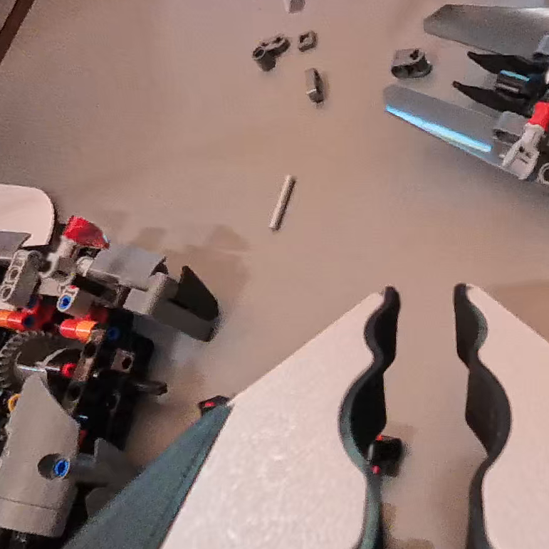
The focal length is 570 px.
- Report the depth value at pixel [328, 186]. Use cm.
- 23.9 cm
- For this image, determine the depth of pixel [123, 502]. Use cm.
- 8.2 cm
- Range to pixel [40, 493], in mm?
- 192 mm
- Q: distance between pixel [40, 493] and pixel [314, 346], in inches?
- 4.9 in
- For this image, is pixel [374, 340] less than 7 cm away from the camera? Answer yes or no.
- No
